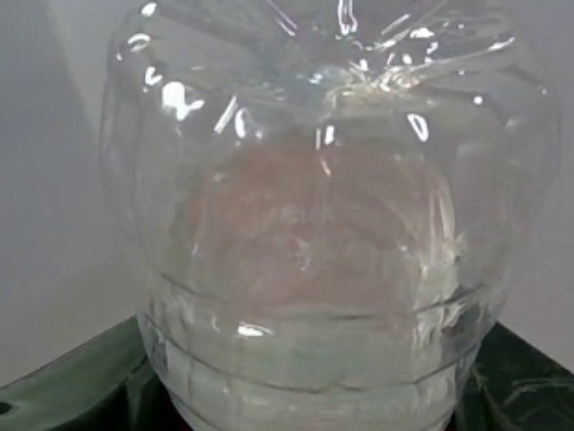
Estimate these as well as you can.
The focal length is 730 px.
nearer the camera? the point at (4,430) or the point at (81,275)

the point at (4,430)

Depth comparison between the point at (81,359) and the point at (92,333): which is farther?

the point at (92,333)

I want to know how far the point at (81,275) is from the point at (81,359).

approximately 57.3cm

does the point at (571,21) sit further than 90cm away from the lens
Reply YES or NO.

NO

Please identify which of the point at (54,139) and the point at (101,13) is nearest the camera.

the point at (101,13)

